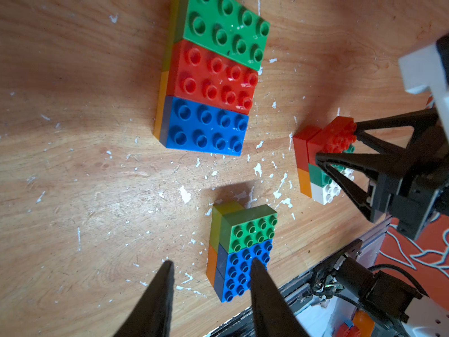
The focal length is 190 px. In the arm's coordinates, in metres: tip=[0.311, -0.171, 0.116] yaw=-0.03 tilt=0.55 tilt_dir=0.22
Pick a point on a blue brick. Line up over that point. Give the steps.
Blue brick: at (200, 128)
Going straight down, the gripper lands at: (157, 189)
Error right in the picture ≈ 0.025 m
Error up in the picture ≈ 0.057 m
Picture right, in the arm's axes = (cos(yaw), sin(yaw)) = (cos(-0.03), sin(-0.03)) = (1.000, -0.030)
Picture up, in the arm's axes = (-sin(yaw), cos(yaw)) = (0.030, 1.000)
Move = error right × picture right + error up × picture up = 0.025 × (1.000, -0.030) + 0.057 × (0.030, 1.000) = (0.027, 0.056) m
New position = tip + move = (0.311, -0.171) + (0.027, 0.056) = (0.338, -0.115) m
Distance to move = √(0.027² + 0.056²) = 0.062 m
Lined up before moving (within 0.02 m)? 0.062 ≥ 0.02, so no
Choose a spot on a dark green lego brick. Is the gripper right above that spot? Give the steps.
Dark green lego brick: at (247, 226)
Going straight down, the gripper lands at: (157, 189)
Error right in the picture ≈ 0.077 m
Error up in the picture ≈ -0.042 m
Picture right, in the arm's axes = (cos(yaw), sin(yaw)) = (cos(-0.03), sin(-0.03)) = (1.000, -0.030)
Picture up, in the arm's axes = (-sin(yaw), cos(yaw)) = (0.030, 1.000)
Move = error right × picture right + error up × picture up = 0.077 × (1.000, -0.030) + (-0.042) × (0.030, 1.000) = (0.076, -0.044) m
New position = tip + move = (0.311, -0.171) + (0.076, -0.044) = (0.387, -0.215) m
Distance to move = √(0.076² + (-0.044)²) = 0.088 m
Lined up (within 0.02 m)? 0.088 ≥ 0.02, so no
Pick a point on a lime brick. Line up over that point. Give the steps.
Lime brick: at (221, 209)
Going straight down, the gripper lands at: (157, 189)
Error right in the picture ≈ 0.065 m
Error up in the picture ≈ -0.035 m
Picture right, in the arm's axes = (cos(yaw), sin(yaw)) = (cos(-0.03), sin(-0.03)) = (1.000, -0.030)
Picture up, in the arm's axes = (-sin(yaw), cos(yaw)) = (0.030, 1.000)
Move = error right × picture right + error up × picture up = 0.065 × (1.000, -0.030) + (-0.035) × (0.030, 1.000) = (0.064, -0.037) m
New position = tip + move = (0.311, -0.171) + (0.064, -0.037) = (0.375, -0.208) m
Distance to move = √(0.064² + (-0.037)²) = 0.074 m
Lined up before moving (within 0.02 m)? 0.074 ≥ 0.02, so no
